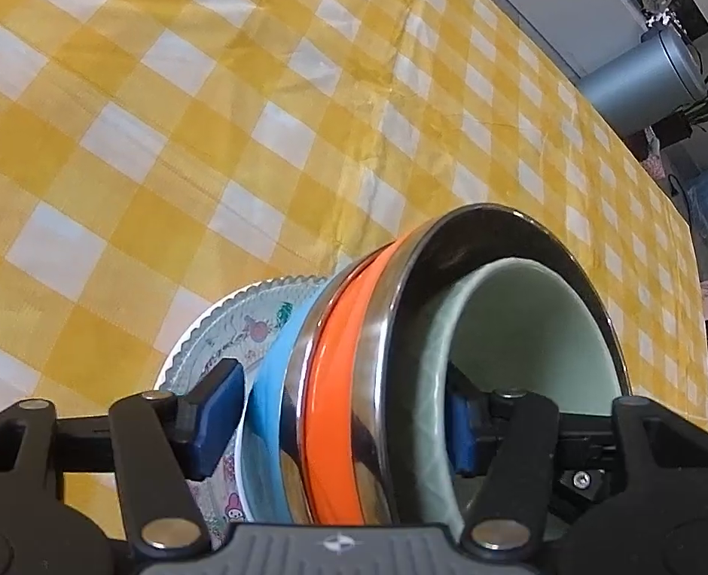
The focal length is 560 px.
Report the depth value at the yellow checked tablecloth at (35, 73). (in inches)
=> 7.4 in
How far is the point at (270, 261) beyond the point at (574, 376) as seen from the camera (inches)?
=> 2.5 in
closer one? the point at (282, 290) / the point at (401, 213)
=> the point at (282, 290)
